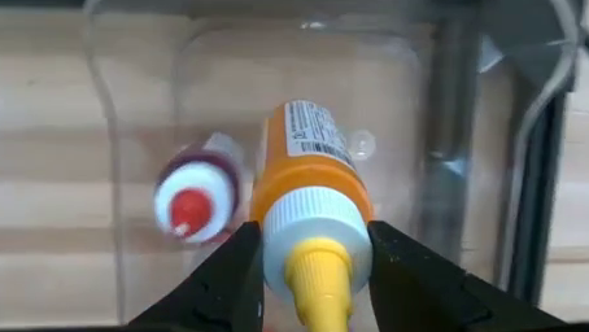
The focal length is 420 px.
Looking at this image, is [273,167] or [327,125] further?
[327,125]

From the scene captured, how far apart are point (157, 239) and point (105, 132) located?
69mm

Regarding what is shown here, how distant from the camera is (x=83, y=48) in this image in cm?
22.6

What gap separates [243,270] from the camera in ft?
0.250

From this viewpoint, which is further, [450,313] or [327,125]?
[327,125]

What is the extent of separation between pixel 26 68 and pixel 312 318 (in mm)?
225

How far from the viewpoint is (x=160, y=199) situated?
149 mm

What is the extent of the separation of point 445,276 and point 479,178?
0.215 meters

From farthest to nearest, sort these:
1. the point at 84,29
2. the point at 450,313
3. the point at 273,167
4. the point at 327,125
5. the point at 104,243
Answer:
the point at 104,243
the point at 84,29
the point at 327,125
the point at 273,167
the point at 450,313

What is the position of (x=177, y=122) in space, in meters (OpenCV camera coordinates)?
(-0.067, -0.025, 0.239)

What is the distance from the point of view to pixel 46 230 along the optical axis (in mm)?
243

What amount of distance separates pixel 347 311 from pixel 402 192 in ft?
0.634

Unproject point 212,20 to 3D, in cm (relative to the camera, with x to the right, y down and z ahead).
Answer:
(-4.5, -8.0, 22.9)

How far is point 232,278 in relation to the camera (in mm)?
73

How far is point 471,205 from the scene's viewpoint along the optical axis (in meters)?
0.272

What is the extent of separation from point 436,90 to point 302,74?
80 millimetres

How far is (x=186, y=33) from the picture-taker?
0.229m

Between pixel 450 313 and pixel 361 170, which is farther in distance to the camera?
pixel 361 170

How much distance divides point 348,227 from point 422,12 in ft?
0.599

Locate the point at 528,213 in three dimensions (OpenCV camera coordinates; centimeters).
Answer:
(14.3, 2.9, 26.1)

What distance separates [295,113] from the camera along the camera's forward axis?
0.153 meters

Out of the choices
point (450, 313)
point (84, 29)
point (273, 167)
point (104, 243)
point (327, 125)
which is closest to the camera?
point (450, 313)

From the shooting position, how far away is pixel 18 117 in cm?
22.9
